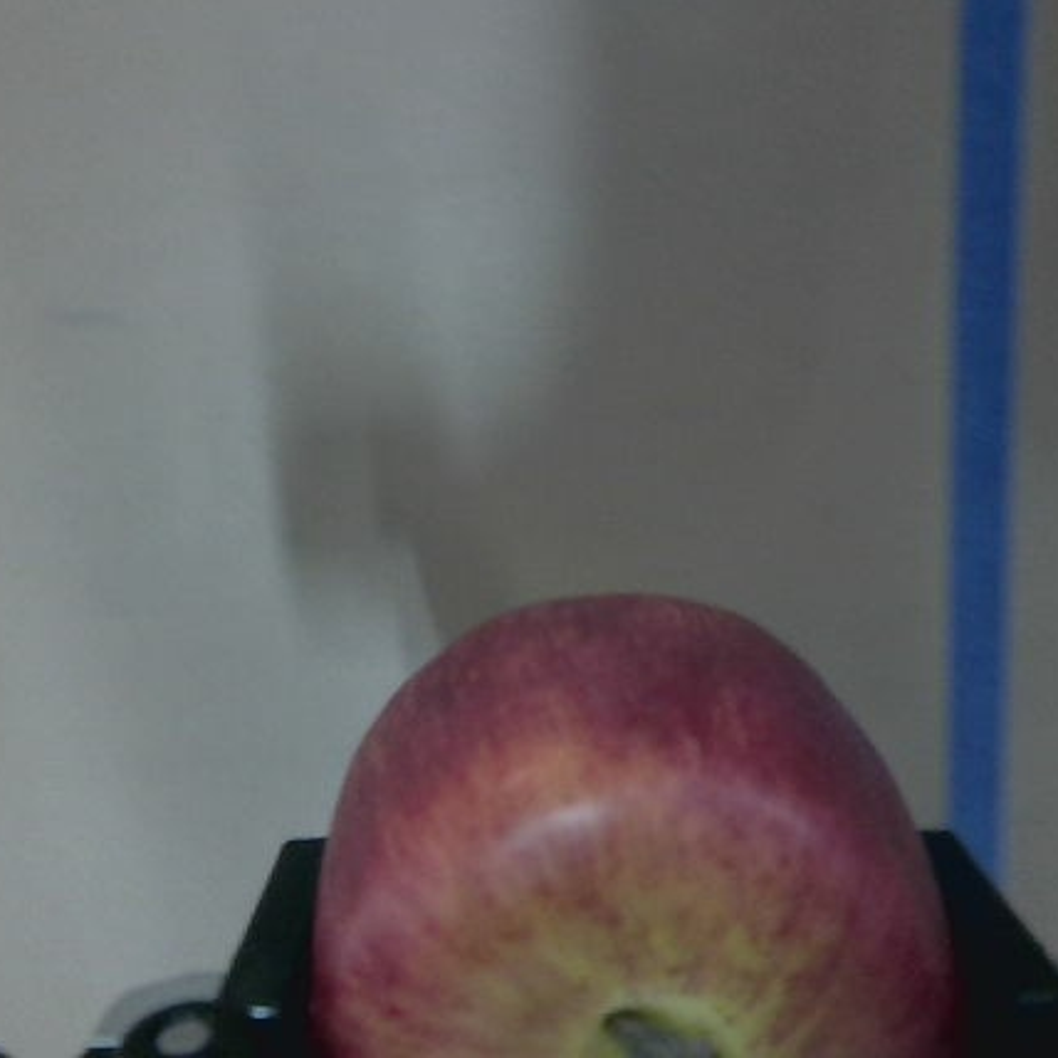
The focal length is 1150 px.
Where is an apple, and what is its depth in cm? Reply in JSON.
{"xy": [621, 836], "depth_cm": 10.8}
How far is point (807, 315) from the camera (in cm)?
18.6
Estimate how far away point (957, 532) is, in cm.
19.5
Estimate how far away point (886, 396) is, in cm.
18.9
